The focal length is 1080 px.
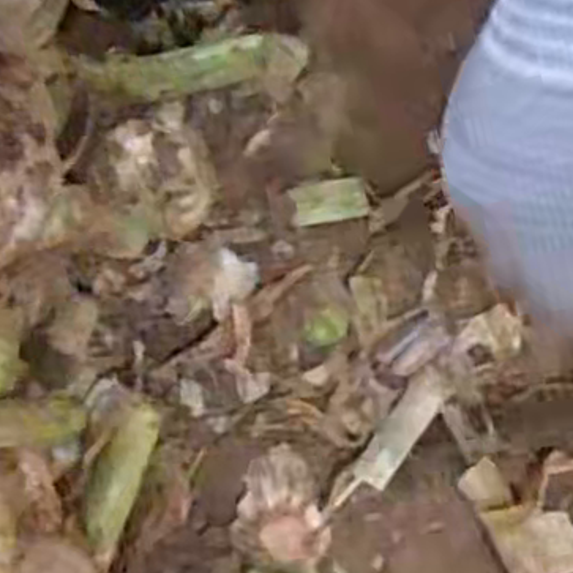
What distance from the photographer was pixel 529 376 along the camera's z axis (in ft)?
1.354

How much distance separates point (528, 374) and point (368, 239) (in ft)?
0.260

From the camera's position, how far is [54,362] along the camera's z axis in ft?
1.244

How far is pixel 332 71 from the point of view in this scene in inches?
16.92

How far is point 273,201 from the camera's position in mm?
415

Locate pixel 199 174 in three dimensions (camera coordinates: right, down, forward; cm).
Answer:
(-3.1, -4.0, 38.3)

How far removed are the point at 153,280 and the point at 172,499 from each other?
8.0 centimetres

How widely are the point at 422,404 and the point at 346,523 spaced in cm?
5.2

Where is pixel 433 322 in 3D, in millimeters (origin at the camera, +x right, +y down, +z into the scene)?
(56, 13, 413)

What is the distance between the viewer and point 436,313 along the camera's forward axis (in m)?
0.413

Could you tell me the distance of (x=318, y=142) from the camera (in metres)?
0.432

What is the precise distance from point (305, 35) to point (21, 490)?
0.209 meters

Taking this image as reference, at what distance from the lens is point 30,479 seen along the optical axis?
33.2 cm

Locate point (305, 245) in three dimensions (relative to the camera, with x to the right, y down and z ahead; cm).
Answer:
(0.7, -1.6, 41.6)

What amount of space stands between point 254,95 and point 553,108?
172 mm

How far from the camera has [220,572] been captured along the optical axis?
1.296 feet

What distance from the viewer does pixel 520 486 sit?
0.409m

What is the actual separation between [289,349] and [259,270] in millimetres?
32
